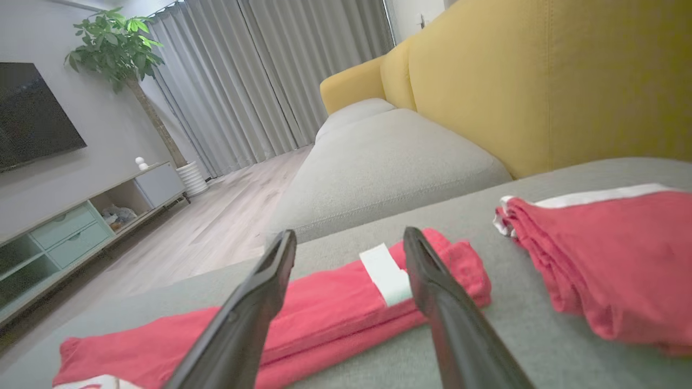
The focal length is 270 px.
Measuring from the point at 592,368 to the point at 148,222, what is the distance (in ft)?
11.297

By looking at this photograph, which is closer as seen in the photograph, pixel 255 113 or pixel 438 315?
pixel 438 315

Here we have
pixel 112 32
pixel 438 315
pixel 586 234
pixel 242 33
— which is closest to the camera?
pixel 438 315

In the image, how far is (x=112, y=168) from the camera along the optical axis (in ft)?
8.062

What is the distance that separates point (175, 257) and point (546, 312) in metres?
1.863

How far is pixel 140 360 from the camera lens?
23.5 cm

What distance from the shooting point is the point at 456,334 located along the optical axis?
6.5cm

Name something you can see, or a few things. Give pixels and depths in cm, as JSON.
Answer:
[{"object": "garment", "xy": [335, 308], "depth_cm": 20.6}]

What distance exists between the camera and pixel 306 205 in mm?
610

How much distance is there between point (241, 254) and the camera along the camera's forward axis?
1327mm

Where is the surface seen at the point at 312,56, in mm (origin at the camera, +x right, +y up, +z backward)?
(-411, 1924, -3184)

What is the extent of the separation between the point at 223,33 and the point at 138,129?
1497 mm

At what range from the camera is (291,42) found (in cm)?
312.6

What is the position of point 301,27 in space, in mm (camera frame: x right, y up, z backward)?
(-517, 2192, -3058)

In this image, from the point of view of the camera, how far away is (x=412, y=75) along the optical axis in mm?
1326

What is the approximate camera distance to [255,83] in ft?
10.910

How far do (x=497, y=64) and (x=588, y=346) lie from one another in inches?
21.07

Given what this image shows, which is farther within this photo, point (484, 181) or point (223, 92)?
point (223, 92)
